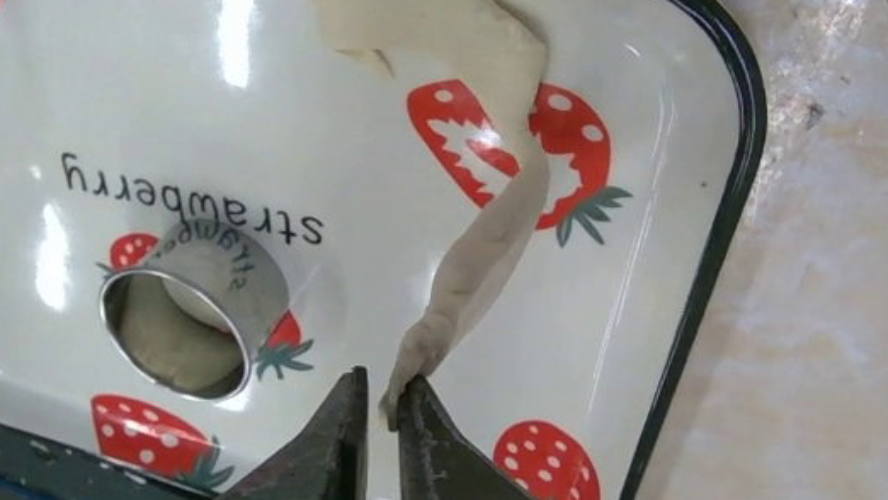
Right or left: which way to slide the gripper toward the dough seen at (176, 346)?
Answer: Left
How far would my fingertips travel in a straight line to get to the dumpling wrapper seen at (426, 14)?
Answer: 4.2 inches
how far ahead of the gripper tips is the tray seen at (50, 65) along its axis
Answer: 5.5 inches
